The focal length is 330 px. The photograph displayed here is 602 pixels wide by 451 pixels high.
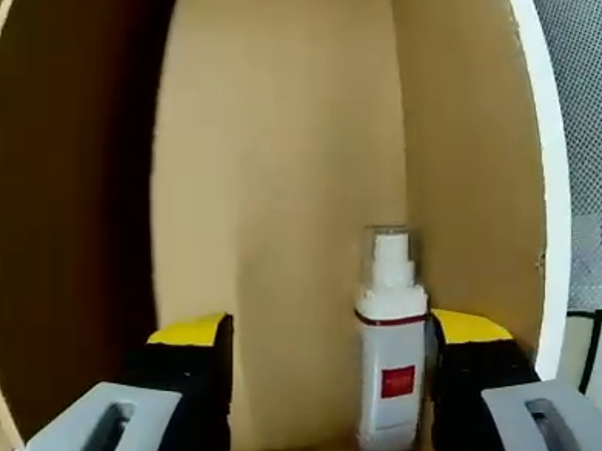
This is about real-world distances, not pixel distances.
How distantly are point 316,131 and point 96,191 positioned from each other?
105 millimetres

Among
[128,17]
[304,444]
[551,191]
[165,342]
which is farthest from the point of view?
[304,444]

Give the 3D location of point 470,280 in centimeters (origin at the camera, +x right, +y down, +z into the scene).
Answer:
(5.7, 2.1, 10.0)

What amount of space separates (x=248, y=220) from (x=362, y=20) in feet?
0.397

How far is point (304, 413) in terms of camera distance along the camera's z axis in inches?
6.06

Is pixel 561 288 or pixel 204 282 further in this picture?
pixel 204 282

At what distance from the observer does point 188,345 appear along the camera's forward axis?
9.2cm

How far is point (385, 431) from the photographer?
128mm

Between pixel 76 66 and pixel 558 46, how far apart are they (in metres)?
0.311

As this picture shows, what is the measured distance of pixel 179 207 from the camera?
146mm

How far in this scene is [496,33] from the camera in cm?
7.0

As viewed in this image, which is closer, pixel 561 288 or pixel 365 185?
pixel 561 288

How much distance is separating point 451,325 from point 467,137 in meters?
0.062

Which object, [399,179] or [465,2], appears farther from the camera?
[399,179]

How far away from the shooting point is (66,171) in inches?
3.93

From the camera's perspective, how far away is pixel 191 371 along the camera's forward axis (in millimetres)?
79

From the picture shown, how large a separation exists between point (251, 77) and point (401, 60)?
0.078 metres

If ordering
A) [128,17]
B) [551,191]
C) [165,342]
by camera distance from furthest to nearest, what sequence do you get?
[128,17], [165,342], [551,191]

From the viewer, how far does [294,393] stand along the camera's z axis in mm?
153

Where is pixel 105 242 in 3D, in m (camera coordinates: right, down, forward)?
(-0.088, 0.011, 0.127)

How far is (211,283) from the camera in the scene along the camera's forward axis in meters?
0.148

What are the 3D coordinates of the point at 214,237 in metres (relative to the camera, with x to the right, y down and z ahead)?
(-0.040, 0.006, 0.148)

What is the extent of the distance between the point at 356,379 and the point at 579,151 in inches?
8.58
